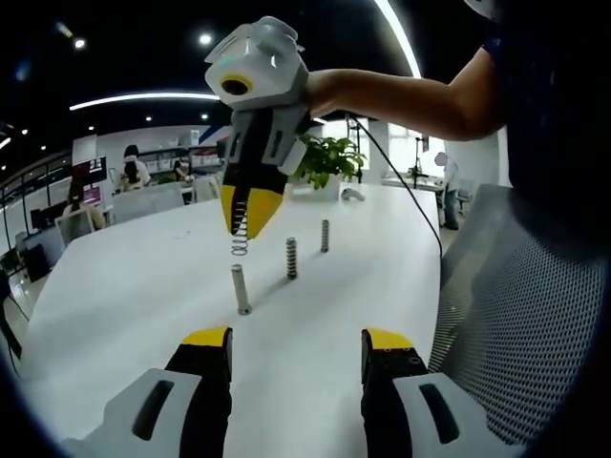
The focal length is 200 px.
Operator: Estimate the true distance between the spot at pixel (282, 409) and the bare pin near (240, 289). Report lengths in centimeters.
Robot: approximately 12.7cm
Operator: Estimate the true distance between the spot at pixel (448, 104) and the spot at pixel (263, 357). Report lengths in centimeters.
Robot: approximately 37.2cm
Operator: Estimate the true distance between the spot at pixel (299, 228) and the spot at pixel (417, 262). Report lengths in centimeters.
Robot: approximately 30.6cm
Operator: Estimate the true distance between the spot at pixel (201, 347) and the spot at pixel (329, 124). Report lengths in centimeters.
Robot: approximately 595.6cm
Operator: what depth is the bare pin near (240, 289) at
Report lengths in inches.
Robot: approximately 7.8in
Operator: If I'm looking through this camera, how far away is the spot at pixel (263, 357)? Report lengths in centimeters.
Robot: approximately 15.4cm
